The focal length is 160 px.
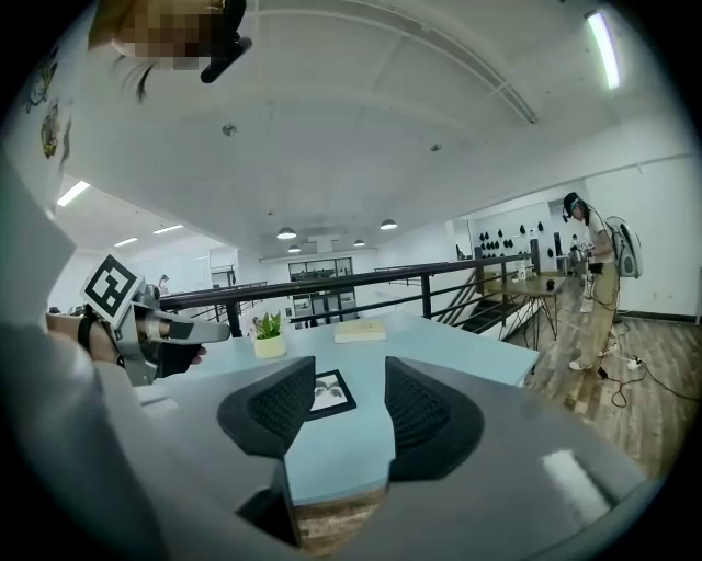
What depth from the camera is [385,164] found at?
10.357ft

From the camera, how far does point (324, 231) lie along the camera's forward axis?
6.14 meters

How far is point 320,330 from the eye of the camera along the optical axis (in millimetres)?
842

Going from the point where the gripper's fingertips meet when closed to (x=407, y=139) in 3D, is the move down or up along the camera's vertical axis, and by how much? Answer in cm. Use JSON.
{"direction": "up", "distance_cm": 259.1}

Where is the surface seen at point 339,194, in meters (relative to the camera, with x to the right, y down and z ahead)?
(-0.279, -2.158, 4.076)

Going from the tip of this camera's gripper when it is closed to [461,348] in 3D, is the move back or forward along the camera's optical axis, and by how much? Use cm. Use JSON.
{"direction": "forward", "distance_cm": 35.5}

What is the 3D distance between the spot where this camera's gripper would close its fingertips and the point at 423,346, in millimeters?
538

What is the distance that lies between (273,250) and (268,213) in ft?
7.56

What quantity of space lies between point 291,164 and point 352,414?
3663mm

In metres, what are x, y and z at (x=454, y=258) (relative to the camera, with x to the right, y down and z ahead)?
(2.848, -0.510, 4.074)

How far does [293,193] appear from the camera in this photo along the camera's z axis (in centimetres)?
366.3

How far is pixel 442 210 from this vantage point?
3785 mm

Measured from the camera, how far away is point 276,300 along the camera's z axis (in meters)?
6.29

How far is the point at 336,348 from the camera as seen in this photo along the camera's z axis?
610 mm

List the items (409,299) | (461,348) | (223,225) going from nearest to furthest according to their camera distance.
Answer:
(461,348) < (409,299) < (223,225)

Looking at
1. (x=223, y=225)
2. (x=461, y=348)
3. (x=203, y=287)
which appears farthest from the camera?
(x=203, y=287)

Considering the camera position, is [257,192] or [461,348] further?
[257,192]

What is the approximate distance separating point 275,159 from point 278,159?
4.0 cm

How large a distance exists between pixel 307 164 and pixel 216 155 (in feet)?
5.51

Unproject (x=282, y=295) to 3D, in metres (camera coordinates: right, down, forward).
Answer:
(-0.407, 0.112, 0.953)

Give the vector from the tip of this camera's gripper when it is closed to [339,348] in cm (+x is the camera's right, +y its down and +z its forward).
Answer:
(-3.4, 22.6, 50.0)

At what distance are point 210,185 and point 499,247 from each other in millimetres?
7132

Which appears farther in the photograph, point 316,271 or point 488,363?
point 316,271

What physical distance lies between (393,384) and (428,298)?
4.252ft

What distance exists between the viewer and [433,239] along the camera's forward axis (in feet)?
15.26

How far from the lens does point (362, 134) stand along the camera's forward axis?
2.32 meters

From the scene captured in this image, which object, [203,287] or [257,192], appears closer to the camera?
[257,192]
